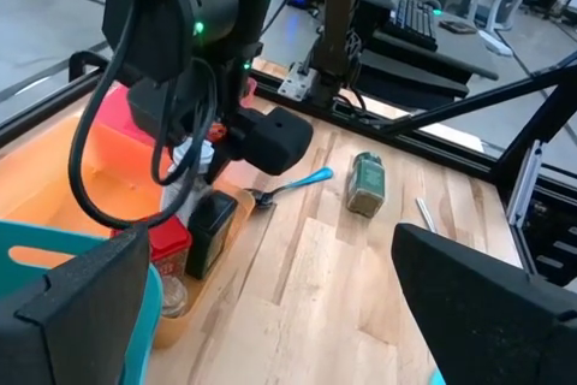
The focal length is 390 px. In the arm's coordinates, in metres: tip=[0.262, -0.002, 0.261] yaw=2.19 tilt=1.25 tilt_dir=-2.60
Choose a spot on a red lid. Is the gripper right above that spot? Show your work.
Red lid: at (168, 235)
Where the gripper would land: below the image
Gap right in the image ≈ -0.030 m
Gap up in the image ≈ 0.166 m
Image right, in the arm's axes = (cos(yaw), sin(yaw)) = (cos(2.19), sin(2.19)) = (-0.580, 0.814)
Image up, in the arm's axes = (-sin(yaw), cos(yaw)) = (-0.814, -0.580)
Move = gap right × image right + gap up × image up = -0.030 × (-0.580, 0.814) + 0.166 × (-0.814, -0.580) = (-0.118, -0.121) m
Target = tip + move = (0.262, -0.002) + (-0.118, -0.121) = (0.144, -0.123) m
Length of the move = √((-0.118)² + (-0.121)²) = 0.169 m
Lined up (within 0.02 m)? 0.169 ≥ 0.02, so no
